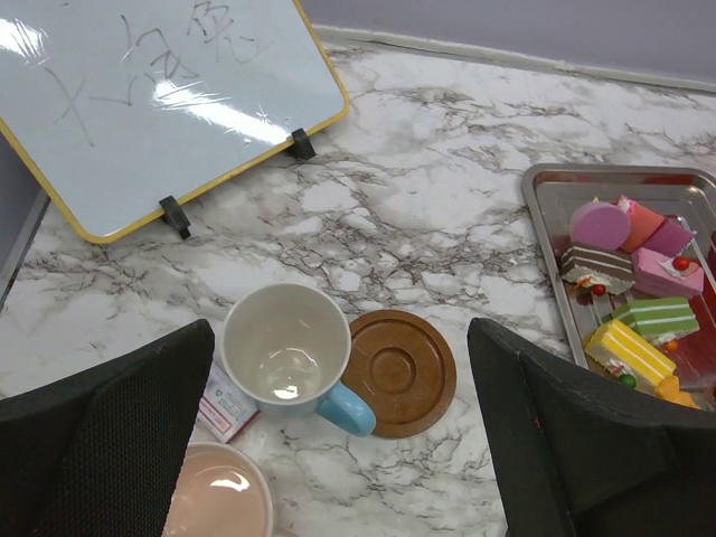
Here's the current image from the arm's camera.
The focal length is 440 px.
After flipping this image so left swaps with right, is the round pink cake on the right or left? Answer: left
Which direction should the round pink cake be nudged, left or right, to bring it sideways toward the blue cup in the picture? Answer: left
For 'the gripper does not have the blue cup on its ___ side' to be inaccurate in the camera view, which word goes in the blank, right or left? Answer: left
